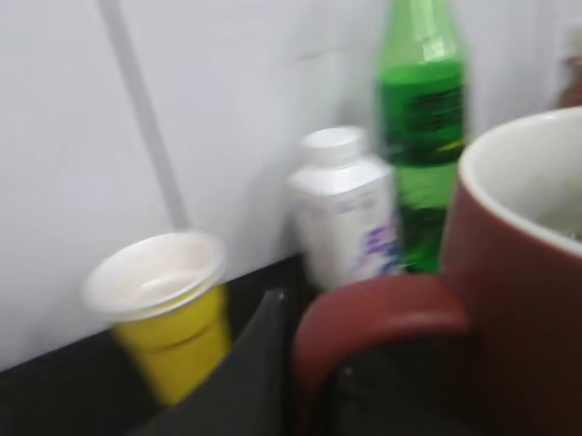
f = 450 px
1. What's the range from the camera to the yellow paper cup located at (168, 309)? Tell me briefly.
About 8.9 inches.
